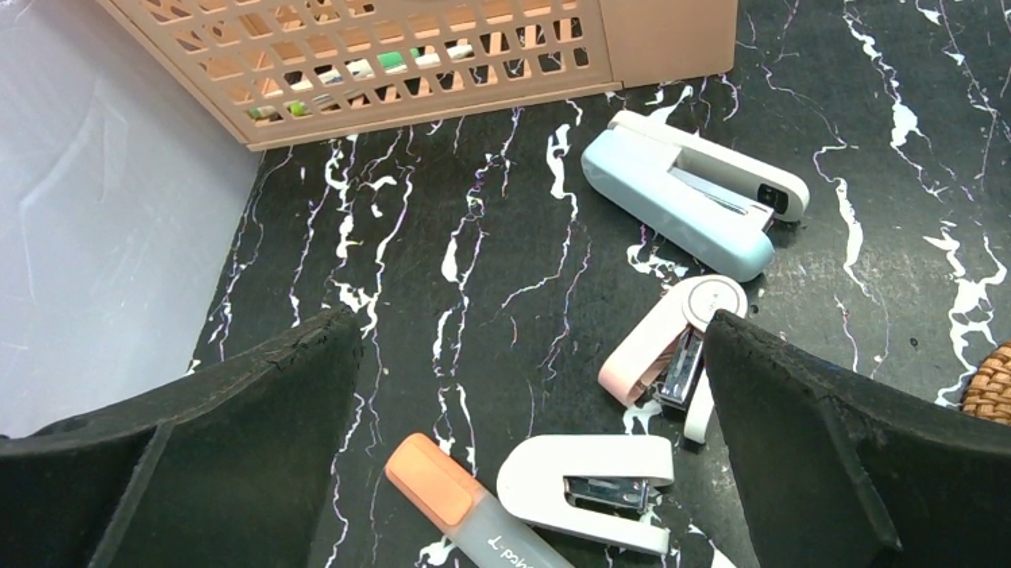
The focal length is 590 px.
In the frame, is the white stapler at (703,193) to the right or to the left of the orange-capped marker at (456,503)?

right

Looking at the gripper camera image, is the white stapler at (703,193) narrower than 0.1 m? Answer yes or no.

yes

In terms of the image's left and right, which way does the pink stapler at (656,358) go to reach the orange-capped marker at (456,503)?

left

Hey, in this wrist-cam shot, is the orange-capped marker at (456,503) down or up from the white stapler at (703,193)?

down

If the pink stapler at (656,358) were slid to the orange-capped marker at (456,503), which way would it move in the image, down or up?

down

